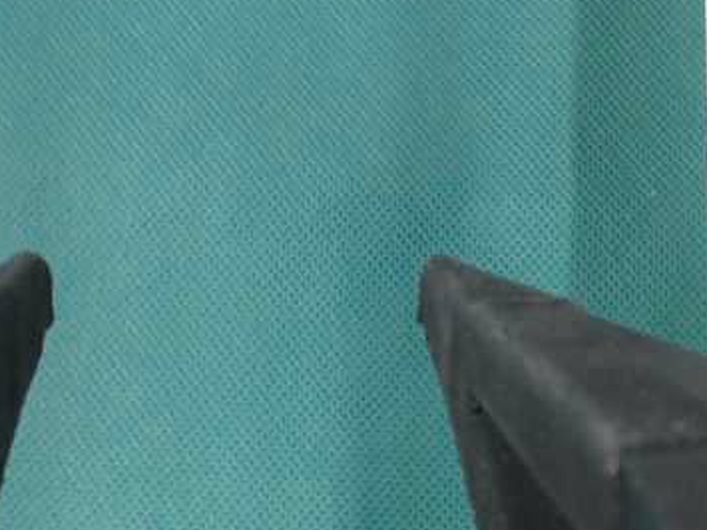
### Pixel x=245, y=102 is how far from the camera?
23.9 centimeters or so.

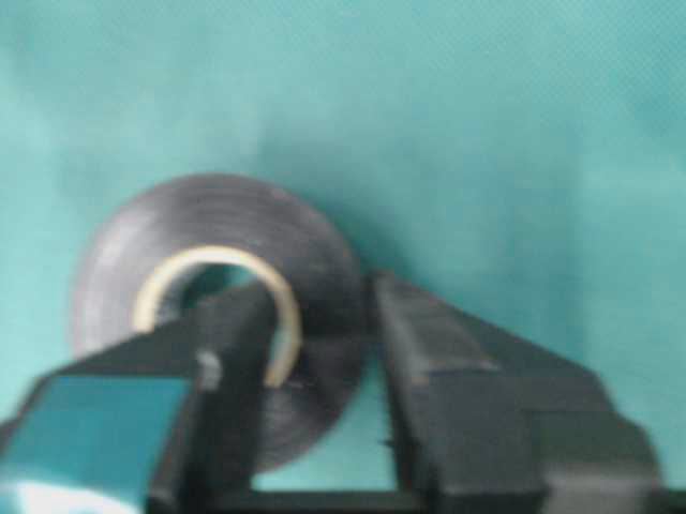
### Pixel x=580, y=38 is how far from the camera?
16.1 centimeters or so.

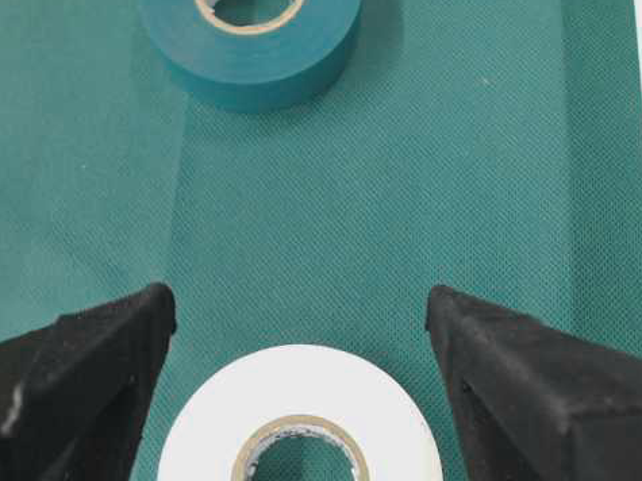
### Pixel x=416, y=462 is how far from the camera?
22.7 centimeters or so.

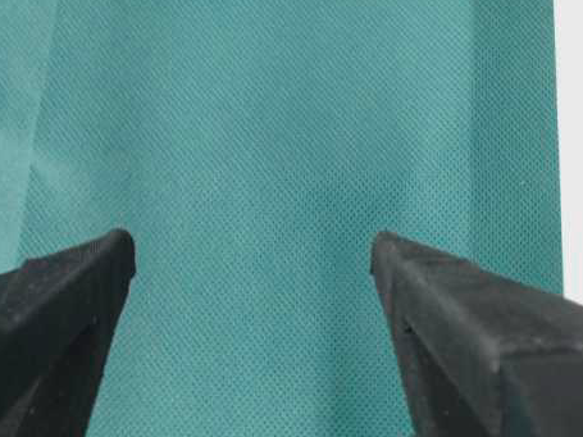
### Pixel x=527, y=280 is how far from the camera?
22.8 centimeters or so.

